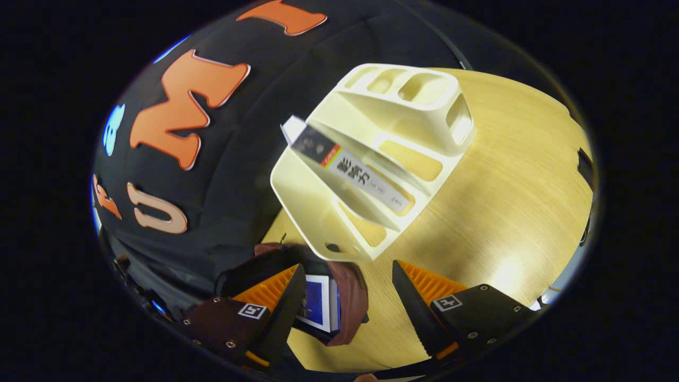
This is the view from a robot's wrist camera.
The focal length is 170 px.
Prompt: Find the depth of the point at (293, 167). Tell me briefly.
Response: Maybe 13.5 inches.

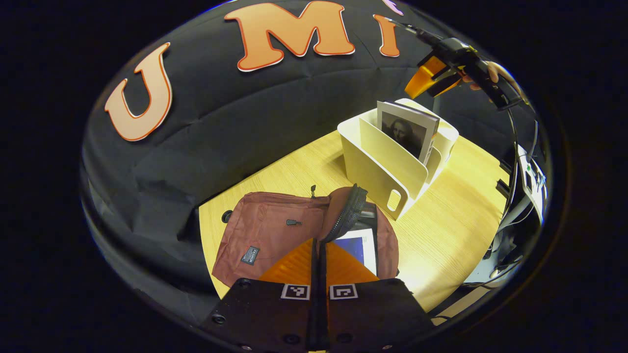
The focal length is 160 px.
Prompt: Find the depth of the open schoolbag at (267, 233). Tell me briefly.
Response: Maybe 12.4 inches.

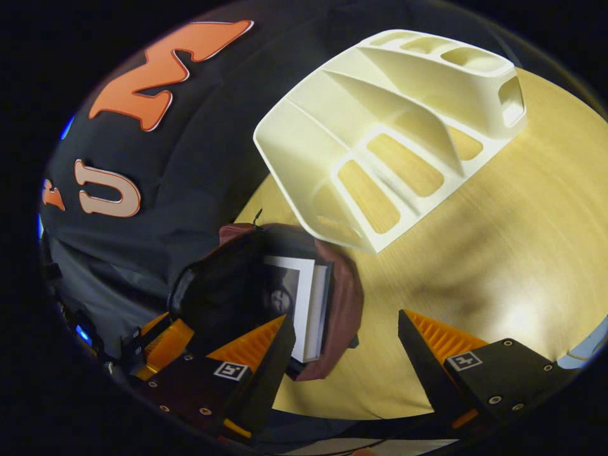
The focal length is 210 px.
Prompt: Find the depth of the schoolbag at (344, 304). Tell me briefly.
Response: Maybe 9.9 inches.

